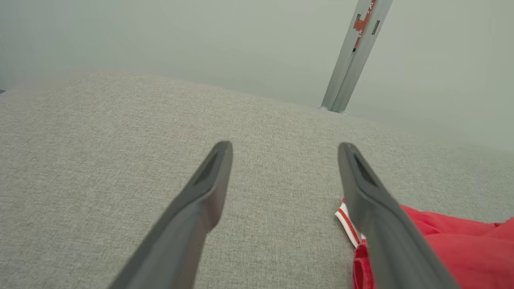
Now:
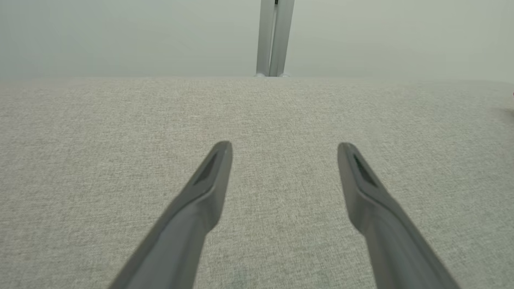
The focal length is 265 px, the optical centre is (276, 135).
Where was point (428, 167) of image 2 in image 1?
[471, 216]
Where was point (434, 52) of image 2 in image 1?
[490, 121]
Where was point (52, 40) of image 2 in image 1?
[168, 46]
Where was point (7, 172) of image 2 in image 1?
[173, 142]
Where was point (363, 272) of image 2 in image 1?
hidden
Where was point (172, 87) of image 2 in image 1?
[271, 107]
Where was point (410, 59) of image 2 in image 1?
[465, 123]
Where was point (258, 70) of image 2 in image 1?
[323, 104]
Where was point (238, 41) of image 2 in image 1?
[312, 76]
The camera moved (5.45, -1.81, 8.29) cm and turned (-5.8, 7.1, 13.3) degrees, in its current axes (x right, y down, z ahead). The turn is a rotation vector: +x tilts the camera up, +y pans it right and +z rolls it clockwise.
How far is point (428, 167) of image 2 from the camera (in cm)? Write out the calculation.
In image 1: (471, 216)
Lens distortion: small
With the camera's turn undone = (471, 216) rotated by (5.8, -7.1, -13.3) degrees = (431, 144)
Shift in y = 144 - 167 = -23 px
Pixels from centre = 144 - 135 = 9 px
Depth = (focal length * move down - pixels from centre * move ahead) / shift = (265 * (-1.81) - 9 * 8.29) / (-23) = (-479.65 - 74.61) / (-23) = -554.26 / (-23) = 24.1 cm
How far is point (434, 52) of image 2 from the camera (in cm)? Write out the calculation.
In image 1: (490, 121)
Lens distortion: small
With the camera's turn undone = (490, 121) rotated by (5.8, -7.1, -13.3) degrees = (433, 54)
Shift in y = 54 - 52 = 2 px, too small to triangulate
Depth by eye: about 77.9 cm
